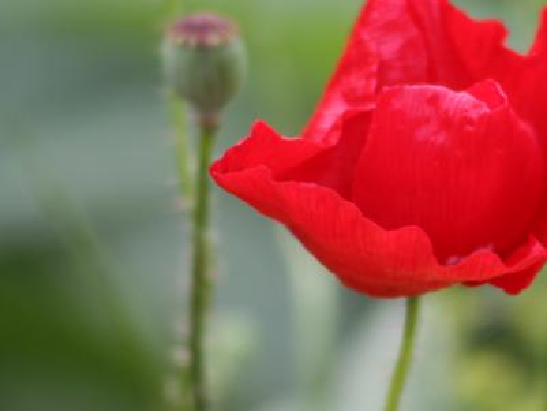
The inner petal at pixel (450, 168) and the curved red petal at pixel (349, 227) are 1.0 inches apart.
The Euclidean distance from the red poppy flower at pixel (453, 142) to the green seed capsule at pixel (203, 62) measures 1.8 inches.
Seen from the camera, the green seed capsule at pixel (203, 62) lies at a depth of 16.4 inches.
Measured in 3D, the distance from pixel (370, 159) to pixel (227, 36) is 1.5 inches.
